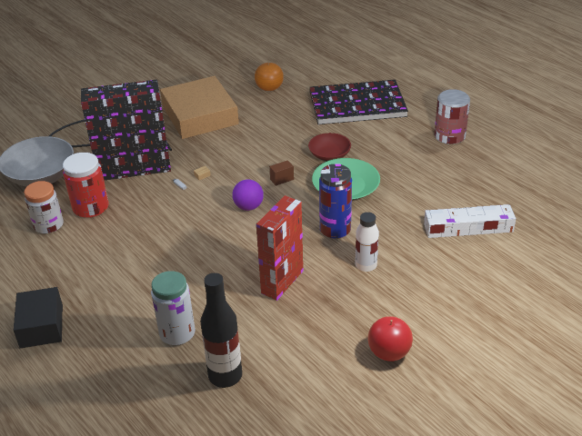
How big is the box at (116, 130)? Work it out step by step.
True span: about 16.4 cm
Endpoints: (88, 135), (164, 124)
Span in pixels = sqrt((164 - 88)^2 + (135 - 124)^2) = 77 px
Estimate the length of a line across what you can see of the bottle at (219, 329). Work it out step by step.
True span: about 5.6 cm
Endpoints: (202, 332), (236, 327)
Span in pixels = sqrt((236 - 202)^2 + (332 - 327)^2) = 34 px
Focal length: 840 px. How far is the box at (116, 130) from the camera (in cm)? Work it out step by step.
Distance from the camera = focal length * true span / span in pixels = 840 * 16.4 / 77 = 178.9 cm
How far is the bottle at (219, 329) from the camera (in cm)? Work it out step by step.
Distance from the camera = focal length * true span / span in pixels = 840 * 5.6 / 34 = 138.4 cm
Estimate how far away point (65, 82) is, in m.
2.237
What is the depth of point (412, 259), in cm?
167.3
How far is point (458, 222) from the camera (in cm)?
169.8
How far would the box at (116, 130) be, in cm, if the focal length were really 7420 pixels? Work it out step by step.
Distance from the camera = focal length * true span / span in pixels = 7420 * 16.4 / 77 = 1580.4 cm
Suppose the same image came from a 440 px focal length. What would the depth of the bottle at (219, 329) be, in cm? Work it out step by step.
Distance from the camera = focal length * true span / span in pixels = 440 * 5.6 / 34 = 72.5 cm
